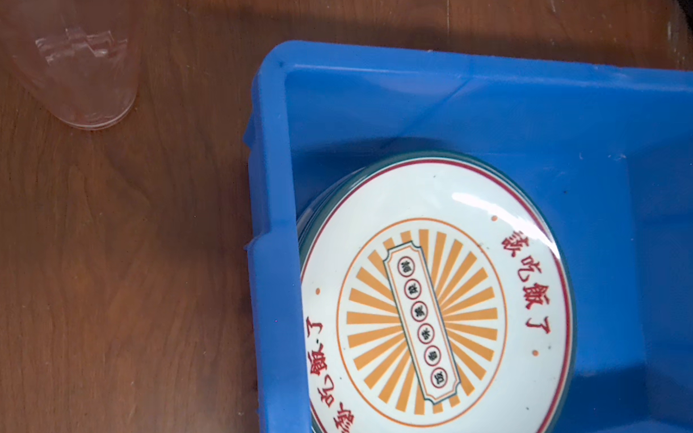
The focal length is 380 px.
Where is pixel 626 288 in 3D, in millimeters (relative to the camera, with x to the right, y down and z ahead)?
(231, 62, 382)

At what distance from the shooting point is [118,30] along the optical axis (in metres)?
0.15

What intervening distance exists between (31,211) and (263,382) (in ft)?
0.57

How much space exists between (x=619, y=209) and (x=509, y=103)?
207 millimetres

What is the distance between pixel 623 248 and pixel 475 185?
0.640 ft

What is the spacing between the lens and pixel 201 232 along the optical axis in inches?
9.30

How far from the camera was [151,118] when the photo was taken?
0.23m

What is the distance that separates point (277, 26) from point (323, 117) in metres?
0.10

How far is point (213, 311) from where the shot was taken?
230 millimetres

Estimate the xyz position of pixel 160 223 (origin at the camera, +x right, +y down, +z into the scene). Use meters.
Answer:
(-0.118, 0.004, 0.226)

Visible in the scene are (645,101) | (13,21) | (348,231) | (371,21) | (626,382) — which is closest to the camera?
(13,21)

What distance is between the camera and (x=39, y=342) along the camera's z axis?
0.601 feet

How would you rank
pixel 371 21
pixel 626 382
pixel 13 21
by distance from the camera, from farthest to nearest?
pixel 626 382 > pixel 371 21 > pixel 13 21

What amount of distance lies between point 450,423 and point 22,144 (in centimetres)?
30.7

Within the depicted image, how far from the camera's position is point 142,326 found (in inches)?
8.25

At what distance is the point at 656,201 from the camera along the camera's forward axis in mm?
384

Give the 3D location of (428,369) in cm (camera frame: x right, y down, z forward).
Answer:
(4.9, 9.1, 24.7)

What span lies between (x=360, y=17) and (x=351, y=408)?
0.26 m

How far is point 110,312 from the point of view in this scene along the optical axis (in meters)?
0.20

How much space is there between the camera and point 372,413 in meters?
0.22

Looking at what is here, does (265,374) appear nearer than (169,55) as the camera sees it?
Yes

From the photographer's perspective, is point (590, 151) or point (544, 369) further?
point (590, 151)
